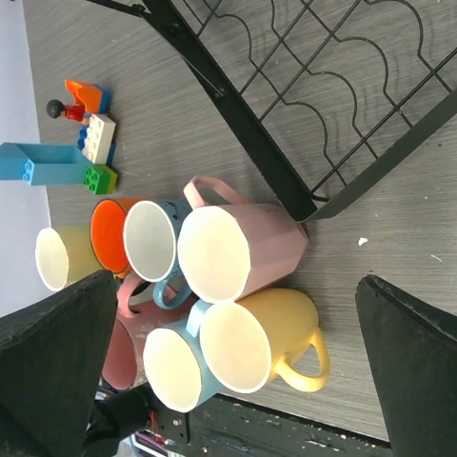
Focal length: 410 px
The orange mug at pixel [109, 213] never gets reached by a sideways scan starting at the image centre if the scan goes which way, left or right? right
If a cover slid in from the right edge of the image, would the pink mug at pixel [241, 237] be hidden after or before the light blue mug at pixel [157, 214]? before
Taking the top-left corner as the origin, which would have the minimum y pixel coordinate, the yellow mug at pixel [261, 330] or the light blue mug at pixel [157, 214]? the light blue mug
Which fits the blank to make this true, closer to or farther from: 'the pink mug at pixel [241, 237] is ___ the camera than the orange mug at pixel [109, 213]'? closer to
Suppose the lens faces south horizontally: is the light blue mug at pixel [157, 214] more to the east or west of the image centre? east
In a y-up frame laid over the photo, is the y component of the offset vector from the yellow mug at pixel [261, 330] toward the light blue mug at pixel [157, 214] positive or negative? positive
